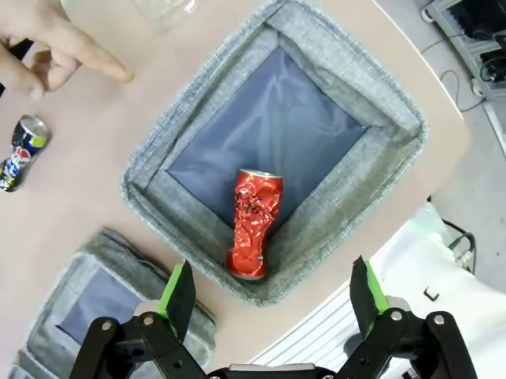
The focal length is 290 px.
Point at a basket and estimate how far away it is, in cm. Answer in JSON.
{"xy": [151, 169], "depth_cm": 31.1}
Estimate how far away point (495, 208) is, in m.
1.300
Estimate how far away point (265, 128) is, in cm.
34.0
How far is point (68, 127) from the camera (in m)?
0.332
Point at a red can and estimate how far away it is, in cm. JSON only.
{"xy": [253, 223], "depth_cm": 31.6}
